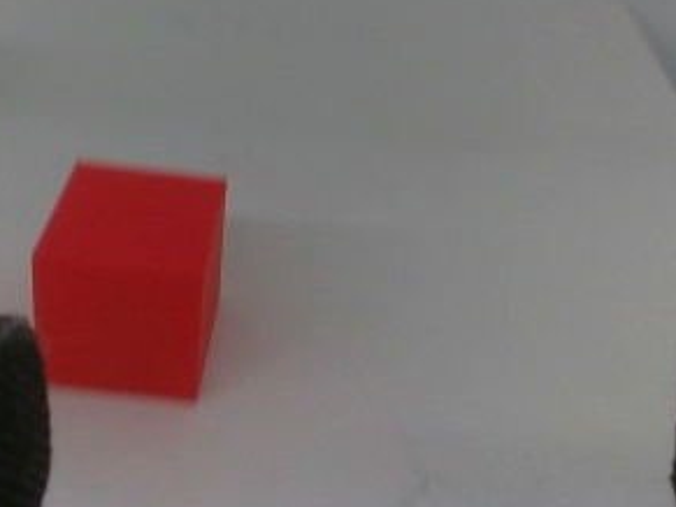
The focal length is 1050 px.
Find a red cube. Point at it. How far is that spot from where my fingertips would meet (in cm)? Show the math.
Where the fingertips would meet: pixel (363, 396), depth: about 11.9 cm
Red cube: pixel (131, 243), depth: about 31.5 cm
Ahead = object depth - fingertip depth = 31.5 - 11.9 = 19.6 cm
Right of the fingertips: about -5.8 cm
Down from the fingertips: about 0.7 cm
Distance = sqrt(ahead^2 + right^2 + down^2) = sqrt(19.6^2 + (-5.8)^2 + 0.7^2) = 20.5 cm
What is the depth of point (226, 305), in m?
0.38
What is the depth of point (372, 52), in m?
0.59
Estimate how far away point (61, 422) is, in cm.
32.0
